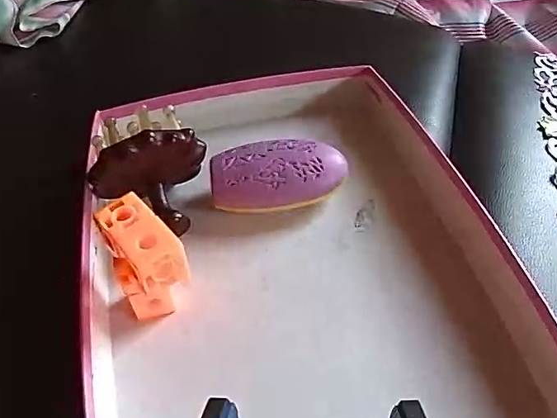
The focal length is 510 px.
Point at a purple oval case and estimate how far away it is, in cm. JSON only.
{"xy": [278, 175], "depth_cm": 26.2}
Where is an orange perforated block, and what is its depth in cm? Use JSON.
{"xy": [142, 264], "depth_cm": 18.0}
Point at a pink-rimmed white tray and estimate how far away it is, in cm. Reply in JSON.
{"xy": [513, 271], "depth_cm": 22.3}
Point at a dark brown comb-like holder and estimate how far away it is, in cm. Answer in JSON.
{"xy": [149, 168], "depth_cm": 24.4}
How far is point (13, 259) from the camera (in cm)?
26.0
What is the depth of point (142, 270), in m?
0.180
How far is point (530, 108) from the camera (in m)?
0.375
